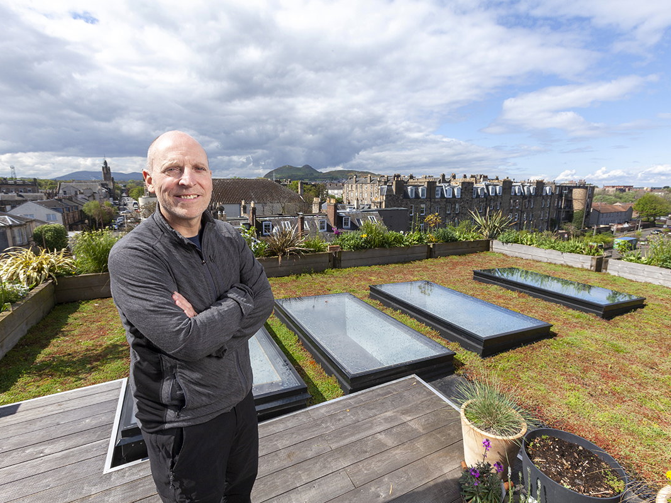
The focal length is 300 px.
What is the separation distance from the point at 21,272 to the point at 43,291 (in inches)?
23.2

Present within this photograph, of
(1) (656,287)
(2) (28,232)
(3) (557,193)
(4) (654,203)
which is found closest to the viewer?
(1) (656,287)

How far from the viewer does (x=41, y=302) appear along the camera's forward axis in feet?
15.4

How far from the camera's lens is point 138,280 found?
118 centimetres

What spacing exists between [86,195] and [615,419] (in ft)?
318

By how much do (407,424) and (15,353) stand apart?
4.61 m

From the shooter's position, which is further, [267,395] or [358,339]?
[358,339]

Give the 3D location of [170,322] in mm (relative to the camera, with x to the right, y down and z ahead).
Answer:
(-623, 267, 1147)

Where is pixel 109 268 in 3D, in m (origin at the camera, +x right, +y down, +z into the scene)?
(-0.84, 0.06, 1.13)

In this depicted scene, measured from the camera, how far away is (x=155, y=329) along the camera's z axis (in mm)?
1141

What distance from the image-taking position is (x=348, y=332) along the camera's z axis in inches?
173

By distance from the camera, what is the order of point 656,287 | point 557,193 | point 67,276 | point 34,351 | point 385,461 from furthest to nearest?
point 557,193
point 656,287
point 67,276
point 34,351
point 385,461

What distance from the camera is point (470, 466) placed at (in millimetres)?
2079

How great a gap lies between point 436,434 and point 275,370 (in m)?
1.60

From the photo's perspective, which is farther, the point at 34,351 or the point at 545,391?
the point at 34,351

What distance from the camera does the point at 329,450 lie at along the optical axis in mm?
2235

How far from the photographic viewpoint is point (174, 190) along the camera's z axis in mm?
1270

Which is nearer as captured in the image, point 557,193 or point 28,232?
point 28,232

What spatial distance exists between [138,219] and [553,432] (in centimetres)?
4523

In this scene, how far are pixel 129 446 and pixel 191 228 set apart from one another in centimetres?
184

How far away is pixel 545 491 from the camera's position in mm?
1691

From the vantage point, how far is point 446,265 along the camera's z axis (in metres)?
8.77

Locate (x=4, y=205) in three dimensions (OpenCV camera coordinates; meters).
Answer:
(-45.18, -6.24, 41.33)
